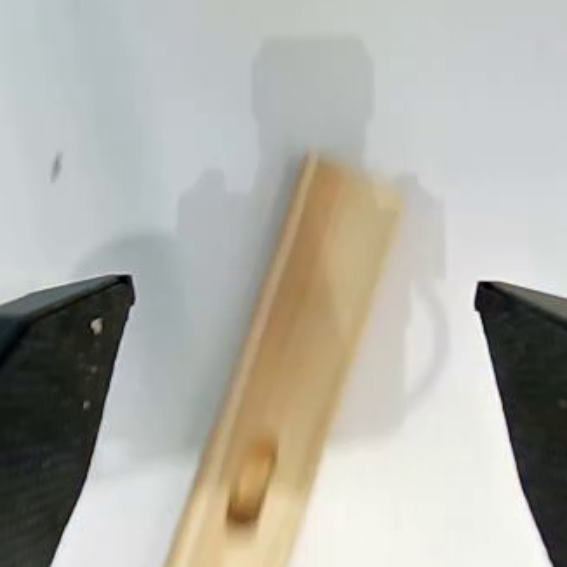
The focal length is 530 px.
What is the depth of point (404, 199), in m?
0.181
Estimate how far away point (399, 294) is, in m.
0.179
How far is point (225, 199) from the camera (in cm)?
18.6
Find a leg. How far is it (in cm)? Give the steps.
Position in the image: (284, 381)
Edges: (227, 396), (329, 430)
Size in pixels = √((329 - 227)² + (430 - 396)²) = 108 px
Actual size ≈ 3.3 cm
Depth = focal length · actual size / size in pixels = 530 · 3.3 / 108 = 16.2 cm
